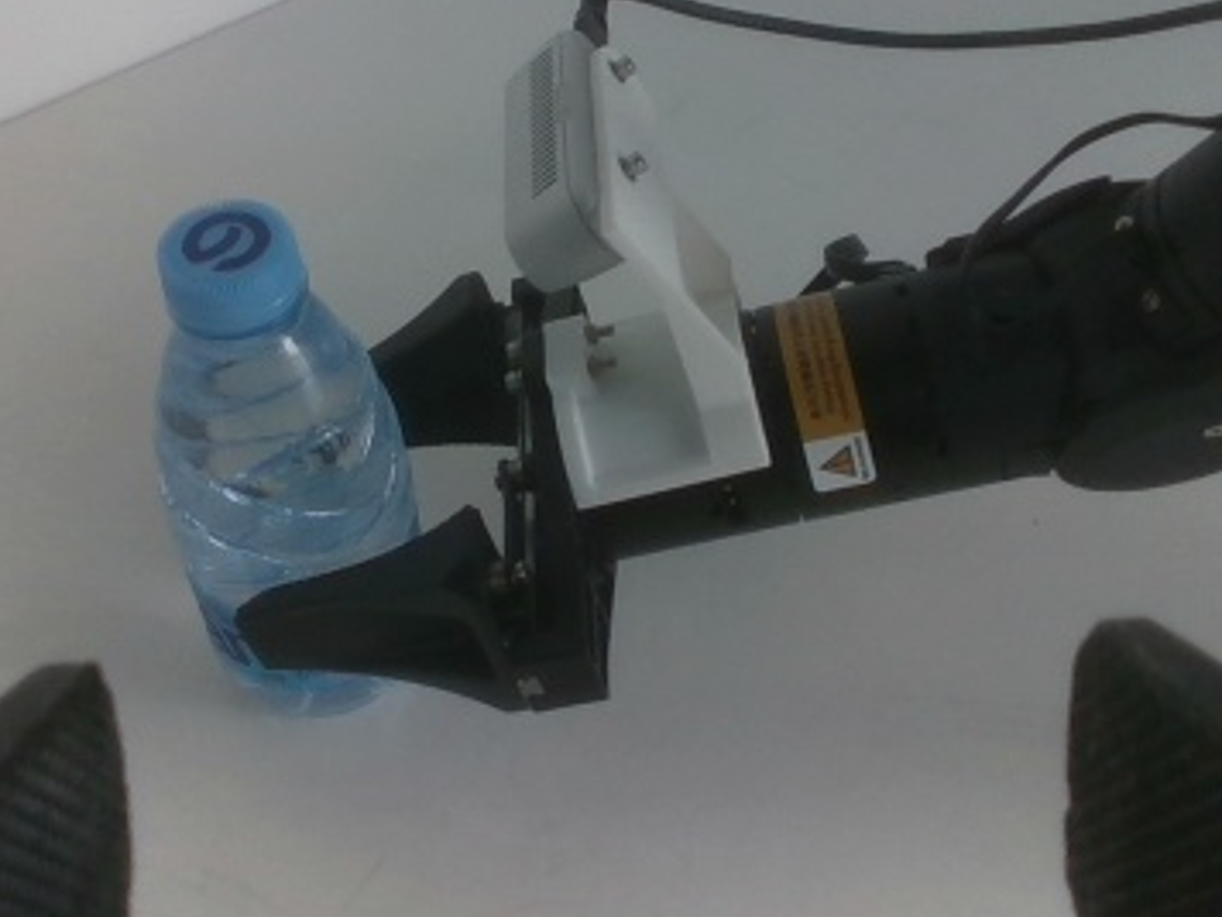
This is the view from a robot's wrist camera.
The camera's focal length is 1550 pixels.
I'm about to grab the cap. How wide is it, in m?
0.030
I'd like the distance from the camera to the cap. [m]
0.336
Depth of the bottle from the viewer, in m?
0.366
what's the real distance the bottle near x=283, y=461 to the cap near x=231, y=262
[m]
0.055
